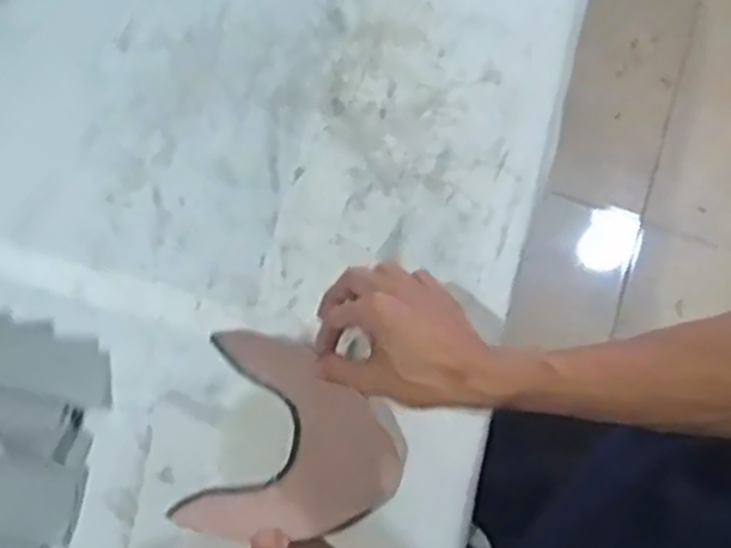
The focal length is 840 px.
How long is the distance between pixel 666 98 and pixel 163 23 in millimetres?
1186

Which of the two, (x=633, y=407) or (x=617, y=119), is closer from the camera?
(x=633, y=407)

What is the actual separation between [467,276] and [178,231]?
251mm

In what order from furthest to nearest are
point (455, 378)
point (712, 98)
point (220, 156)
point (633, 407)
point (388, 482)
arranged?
1. point (712, 98)
2. point (220, 156)
3. point (388, 482)
4. point (455, 378)
5. point (633, 407)

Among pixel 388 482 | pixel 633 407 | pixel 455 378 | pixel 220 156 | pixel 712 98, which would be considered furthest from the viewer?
pixel 712 98

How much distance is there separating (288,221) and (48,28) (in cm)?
29.7

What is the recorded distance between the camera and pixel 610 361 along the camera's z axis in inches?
19.65

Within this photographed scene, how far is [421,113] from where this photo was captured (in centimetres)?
76.2

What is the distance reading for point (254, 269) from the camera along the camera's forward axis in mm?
727

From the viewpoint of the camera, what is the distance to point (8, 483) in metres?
0.644

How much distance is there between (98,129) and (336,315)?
30.2 centimetres

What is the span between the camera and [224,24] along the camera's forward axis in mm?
800

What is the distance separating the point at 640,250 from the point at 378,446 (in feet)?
3.493

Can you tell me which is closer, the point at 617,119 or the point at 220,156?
the point at 220,156

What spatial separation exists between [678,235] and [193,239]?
45.18 inches

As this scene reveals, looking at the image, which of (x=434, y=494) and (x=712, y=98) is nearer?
(x=434, y=494)

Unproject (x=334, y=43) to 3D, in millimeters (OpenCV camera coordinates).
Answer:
(-28, -209, 760)

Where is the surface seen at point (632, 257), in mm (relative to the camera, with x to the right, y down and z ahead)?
(493, -30, 1574)

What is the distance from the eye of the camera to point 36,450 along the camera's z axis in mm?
656

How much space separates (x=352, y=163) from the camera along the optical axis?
75.1 centimetres

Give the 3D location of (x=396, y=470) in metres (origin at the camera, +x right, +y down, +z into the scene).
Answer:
(0.025, 0.157, 0.670)

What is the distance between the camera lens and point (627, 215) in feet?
5.004

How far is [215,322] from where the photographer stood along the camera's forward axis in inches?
28.23
